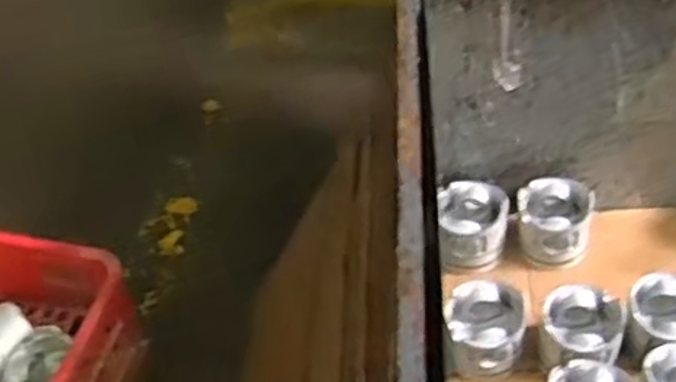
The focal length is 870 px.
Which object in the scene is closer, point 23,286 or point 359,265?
point 359,265

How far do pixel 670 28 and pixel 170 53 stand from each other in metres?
0.893

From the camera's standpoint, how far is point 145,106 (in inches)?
60.70

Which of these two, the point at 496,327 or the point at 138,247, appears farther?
the point at 138,247

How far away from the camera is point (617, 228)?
1079 mm

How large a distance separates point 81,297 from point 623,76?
0.784 meters

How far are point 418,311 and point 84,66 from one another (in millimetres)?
1032

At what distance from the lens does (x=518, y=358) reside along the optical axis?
39.06 inches

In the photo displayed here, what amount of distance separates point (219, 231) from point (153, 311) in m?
0.178

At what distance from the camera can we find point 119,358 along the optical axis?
1189 mm

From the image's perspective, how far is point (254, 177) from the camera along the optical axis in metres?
1.556

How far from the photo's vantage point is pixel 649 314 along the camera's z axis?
38.30 inches

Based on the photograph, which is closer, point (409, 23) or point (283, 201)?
point (409, 23)

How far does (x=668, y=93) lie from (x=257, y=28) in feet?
4.090

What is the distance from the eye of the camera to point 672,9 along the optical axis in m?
0.914

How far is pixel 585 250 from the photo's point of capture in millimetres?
1079

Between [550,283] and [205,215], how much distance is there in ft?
2.260

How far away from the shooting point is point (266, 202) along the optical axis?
1.536 m

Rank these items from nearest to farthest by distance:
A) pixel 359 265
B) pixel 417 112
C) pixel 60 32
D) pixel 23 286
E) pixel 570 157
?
pixel 417 112, pixel 359 265, pixel 570 157, pixel 23 286, pixel 60 32

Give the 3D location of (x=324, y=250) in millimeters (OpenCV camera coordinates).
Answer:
(-17, 79, 1167)

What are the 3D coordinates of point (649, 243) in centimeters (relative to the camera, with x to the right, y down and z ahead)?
(39.4, 6.6, 107.5)

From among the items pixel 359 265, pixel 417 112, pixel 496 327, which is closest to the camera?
pixel 417 112

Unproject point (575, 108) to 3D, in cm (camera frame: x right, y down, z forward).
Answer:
(28.8, -10.1, 104.1)
